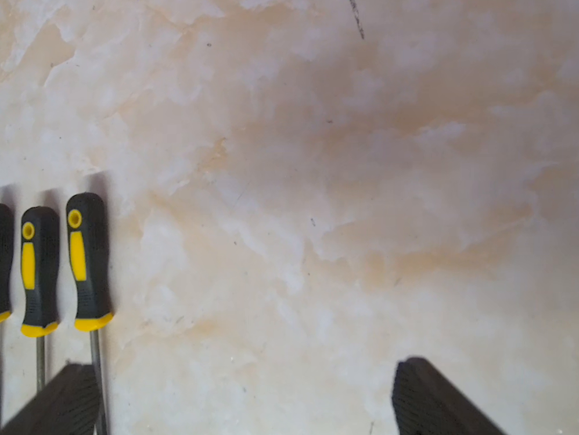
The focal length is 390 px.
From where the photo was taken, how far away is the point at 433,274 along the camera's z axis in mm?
157

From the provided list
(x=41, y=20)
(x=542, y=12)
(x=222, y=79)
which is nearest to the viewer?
(x=542, y=12)

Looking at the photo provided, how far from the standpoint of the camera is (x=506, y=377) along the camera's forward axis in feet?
0.503

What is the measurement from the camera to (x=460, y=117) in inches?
6.01

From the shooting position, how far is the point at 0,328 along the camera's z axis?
0.214 meters

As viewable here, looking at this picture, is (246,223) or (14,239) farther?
(14,239)

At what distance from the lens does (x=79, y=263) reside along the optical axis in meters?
0.180

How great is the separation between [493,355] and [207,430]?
120 mm

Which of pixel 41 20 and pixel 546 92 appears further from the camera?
pixel 41 20

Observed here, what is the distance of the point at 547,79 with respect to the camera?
14.6cm

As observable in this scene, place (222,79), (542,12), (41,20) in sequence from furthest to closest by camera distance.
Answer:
1. (41,20)
2. (222,79)
3. (542,12)

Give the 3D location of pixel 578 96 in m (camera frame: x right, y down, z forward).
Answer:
(0.097, -0.040, 0.144)

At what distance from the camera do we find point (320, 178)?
16.6 cm

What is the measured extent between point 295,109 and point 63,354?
0.556 feet

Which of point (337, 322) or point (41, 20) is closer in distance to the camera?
point (337, 322)

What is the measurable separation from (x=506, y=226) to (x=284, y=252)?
8.2 cm

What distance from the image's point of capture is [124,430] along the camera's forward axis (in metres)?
0.193

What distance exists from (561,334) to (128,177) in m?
0.185

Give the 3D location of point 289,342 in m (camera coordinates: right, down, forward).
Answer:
(-0.001, 0.048, 0.172)

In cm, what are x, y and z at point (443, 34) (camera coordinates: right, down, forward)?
(5.8, -6.6, 15.3)

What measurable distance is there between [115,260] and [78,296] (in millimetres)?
23

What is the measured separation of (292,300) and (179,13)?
0.138m

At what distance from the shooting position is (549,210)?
0.148 m
